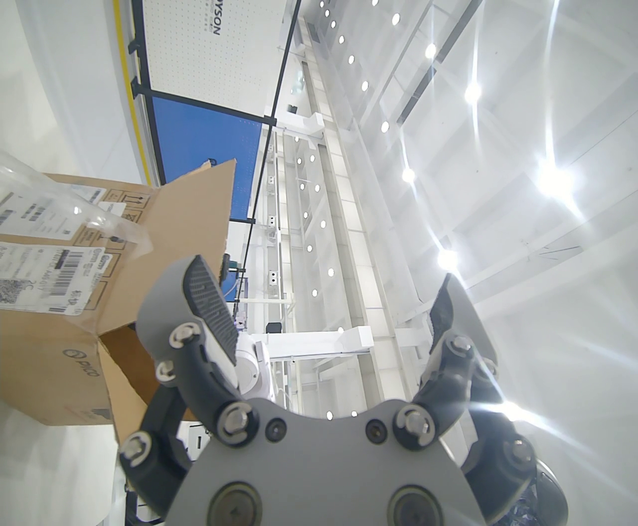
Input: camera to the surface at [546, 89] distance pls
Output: 9.4 ft
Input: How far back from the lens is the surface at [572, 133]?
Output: 8.9 ft
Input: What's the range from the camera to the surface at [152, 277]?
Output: 0.7 ft
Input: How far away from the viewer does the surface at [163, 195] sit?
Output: 1.0 ft
